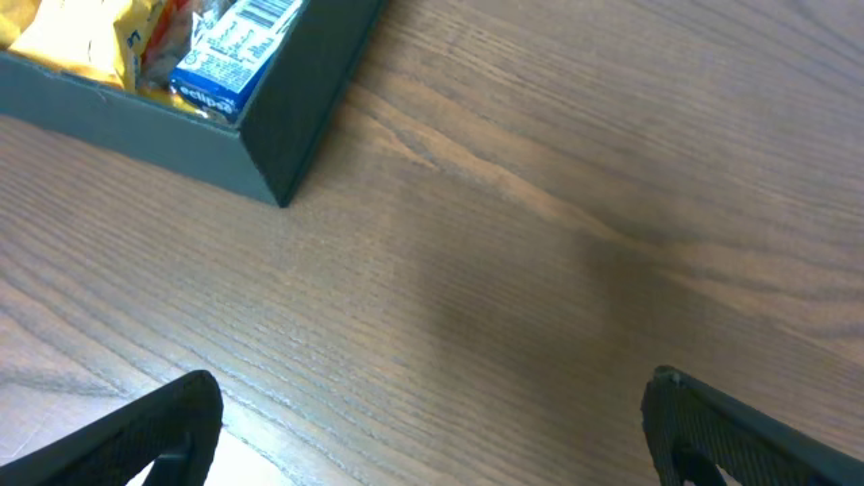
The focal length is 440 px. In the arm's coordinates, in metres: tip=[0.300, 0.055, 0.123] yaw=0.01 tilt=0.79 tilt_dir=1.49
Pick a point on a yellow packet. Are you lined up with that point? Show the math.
Yellow packet: pixel (85, 35)
Where the gripper would land if lowered straight down: (404, 403)
Gap right in the image ≈ -0.145 m
Gap up in the image ≈ 0.146 m
Image right, in the arm's axes = (cos(yaw), sin(yaw)) = (cos(0.01), sin(0.01)) = (1.000, 0.010)
Image up, in the arm's axes = (-sin(yaw), cos(yaw)) = (-0.010, 1.000)
Move = gap right × image right + gap up × image up = -0.145 × (1.000, 0.010) + 0.146 × (-0.010, 1.000) = (-0.146, 0.145) m
Target = tip + move = (0.300, 0.055) + (-0.146, 0.145) = (0.154, 0.200) m
Length of the move = √((-0.146)² + 0.145²) = 0.206 m
Lined up (within 0.02 m)? 0.206 ≥ 0.02, so no
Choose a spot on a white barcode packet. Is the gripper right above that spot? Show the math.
White barcode packet: pixel (218, 73)
Where the gripper would land if lowered straight down: (404, 403)
Gap right in the image ≈ -0.090 m
Gap up in the image ≈ 0.137 m
Image right, in the arm's axes = (cos(yaw), sin(yaw)) = (cos(0.01), sin(0.01)) = (1.000, 0.010)
Image up, in the arm's axes = (-sin(yaw), cos(yaw)) = (-0.010, 1.000)
Move = gap right × image right + gap up × image up = -0.090 × (1.000, 0.010) + 0.137 × (-0.010, 1.000) = (-0.091, 0.136) m
Target = tip + move = (0.300, 0.055) + (-0.091, 0.136) = (0.209, 0.191) m
Length of the move = √((-0.091)² + 0.136²) = 0.164 m
Lined up (within 0.02 m)? 0.164 ≥ 0.02, so no
